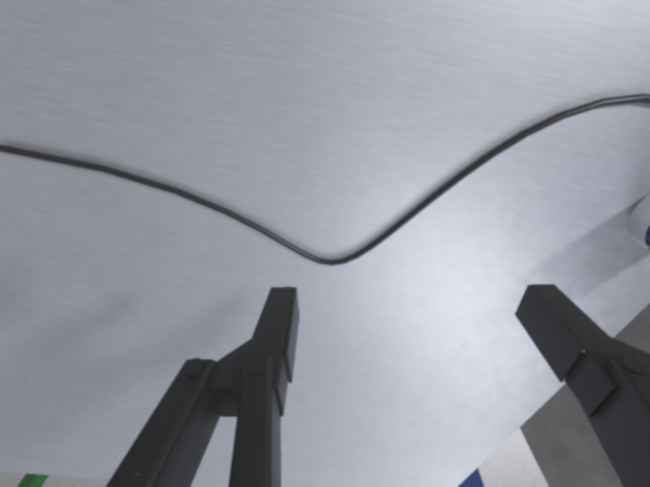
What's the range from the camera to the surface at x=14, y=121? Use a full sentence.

The camera sees the surface at x=14, y=121 at a depth of 18.6 centimeters.

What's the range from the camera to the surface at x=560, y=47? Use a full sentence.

The camera sees the surface at x=560, y=47 at a depth of 16.2 centimeters.

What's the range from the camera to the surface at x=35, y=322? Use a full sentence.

The camera sees the surface at x=35, y=322 at a depth of 28.6 centimeters.

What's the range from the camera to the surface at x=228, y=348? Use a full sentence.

The camera sees the surface at x=228, y=348 at a depth of 30.6 centimeters.

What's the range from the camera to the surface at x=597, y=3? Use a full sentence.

The camera sees the surface at x=597, y=3 at a depth of 15.2 centimeters.

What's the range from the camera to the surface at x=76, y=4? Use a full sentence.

The camera sees the surface at x=76, y=4 at a depth of 15.4 centimeters.

